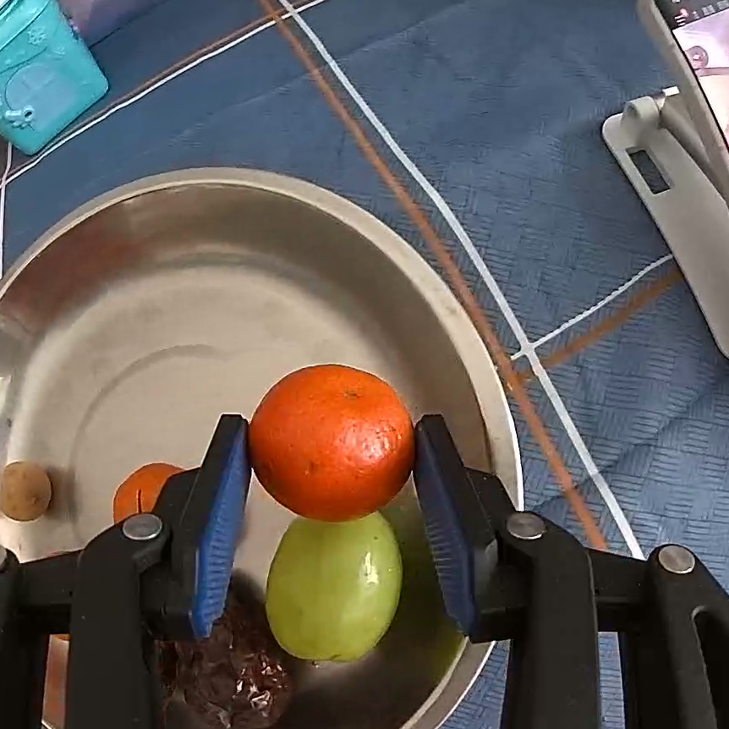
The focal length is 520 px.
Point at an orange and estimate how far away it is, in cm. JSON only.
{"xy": [331, 434], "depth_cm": 10.5}
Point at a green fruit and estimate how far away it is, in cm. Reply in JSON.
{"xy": [336, 579], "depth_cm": 12.2}
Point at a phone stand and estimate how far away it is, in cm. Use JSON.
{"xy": [655, 144], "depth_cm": 17.3}
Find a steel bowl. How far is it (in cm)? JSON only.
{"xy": [152, 315], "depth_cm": 20.5}
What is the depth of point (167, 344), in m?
0.200
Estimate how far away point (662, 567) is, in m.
0.061
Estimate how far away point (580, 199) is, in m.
0.177
